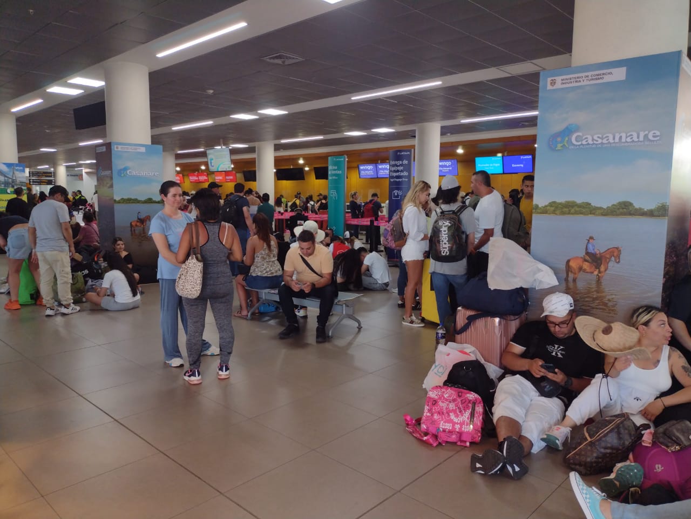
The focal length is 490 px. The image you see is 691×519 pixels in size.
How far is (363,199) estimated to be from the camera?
24594 millimetres

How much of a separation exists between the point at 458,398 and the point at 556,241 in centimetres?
137

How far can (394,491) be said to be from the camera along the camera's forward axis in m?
2.53

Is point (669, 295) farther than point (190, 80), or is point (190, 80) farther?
point (190, 80)

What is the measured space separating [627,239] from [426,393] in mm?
1802

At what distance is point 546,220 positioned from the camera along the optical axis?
357 centimetres

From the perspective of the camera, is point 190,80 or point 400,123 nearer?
point 190,80

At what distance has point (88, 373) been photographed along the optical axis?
13.7 ft

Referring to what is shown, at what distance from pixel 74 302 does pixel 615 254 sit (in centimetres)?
679

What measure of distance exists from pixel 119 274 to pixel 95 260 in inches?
42.5

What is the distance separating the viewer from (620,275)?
3271mm

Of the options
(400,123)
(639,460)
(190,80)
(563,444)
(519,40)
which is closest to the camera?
(639,460)

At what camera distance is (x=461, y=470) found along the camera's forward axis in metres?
2.75

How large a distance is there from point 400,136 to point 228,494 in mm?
16855

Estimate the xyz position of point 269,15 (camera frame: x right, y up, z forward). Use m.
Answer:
(-0.96, 3.05, 6.14)

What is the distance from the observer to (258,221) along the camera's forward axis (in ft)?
18.7

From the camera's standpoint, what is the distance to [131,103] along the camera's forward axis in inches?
323

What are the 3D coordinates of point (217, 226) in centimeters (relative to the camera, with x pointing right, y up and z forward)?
(-101, 26, 384)

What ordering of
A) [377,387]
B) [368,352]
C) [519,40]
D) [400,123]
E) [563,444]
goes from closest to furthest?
[563,444]
[377,387]
[368,352]
[519,40]
[400,123]

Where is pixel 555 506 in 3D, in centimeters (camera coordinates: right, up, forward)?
(104, -122, 242)

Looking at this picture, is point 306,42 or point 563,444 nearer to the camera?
point 563,444

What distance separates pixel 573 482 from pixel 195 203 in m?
3.02

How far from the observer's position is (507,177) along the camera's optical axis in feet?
60.9
